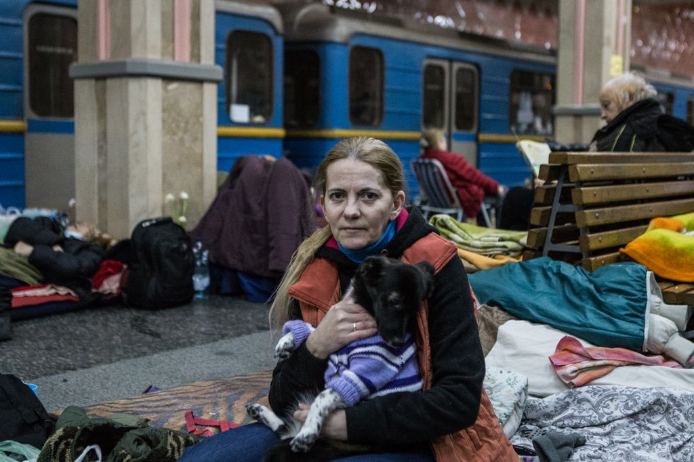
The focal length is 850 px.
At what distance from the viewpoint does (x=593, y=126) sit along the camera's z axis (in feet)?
33.6

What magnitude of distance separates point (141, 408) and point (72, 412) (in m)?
0.59

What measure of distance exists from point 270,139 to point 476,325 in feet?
25.1

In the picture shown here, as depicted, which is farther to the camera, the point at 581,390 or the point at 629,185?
the point at 629,185

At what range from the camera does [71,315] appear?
20.0 feet

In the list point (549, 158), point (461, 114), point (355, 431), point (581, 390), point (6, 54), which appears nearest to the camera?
point (355, 431)

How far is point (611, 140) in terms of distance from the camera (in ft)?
18.1

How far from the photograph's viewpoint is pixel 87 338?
17.9 feet

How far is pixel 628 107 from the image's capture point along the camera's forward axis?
5.48 m

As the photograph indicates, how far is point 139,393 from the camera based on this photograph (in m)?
4.29

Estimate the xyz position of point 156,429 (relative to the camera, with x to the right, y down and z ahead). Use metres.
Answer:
(-0.71, 0.74, 3.17)

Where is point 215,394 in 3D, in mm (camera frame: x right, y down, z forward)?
(-646, 807, 4195)

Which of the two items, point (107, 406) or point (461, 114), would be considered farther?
point (461, 114)

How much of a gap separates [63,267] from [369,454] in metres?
4.41

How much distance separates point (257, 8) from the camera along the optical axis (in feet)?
31.4

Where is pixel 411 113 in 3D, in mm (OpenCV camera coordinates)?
(886, -1626, 11773)

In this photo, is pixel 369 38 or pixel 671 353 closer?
pixel 671 353

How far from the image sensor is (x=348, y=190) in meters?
2.39

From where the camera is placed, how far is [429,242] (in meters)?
2.34

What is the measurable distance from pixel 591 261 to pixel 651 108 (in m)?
1.52

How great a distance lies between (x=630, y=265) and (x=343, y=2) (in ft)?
35.5

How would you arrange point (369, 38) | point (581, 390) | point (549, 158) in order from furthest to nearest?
1. point (369, 38)
2. point (549, 158)
3. point (581, 390)

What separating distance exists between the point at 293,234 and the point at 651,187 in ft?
8.95
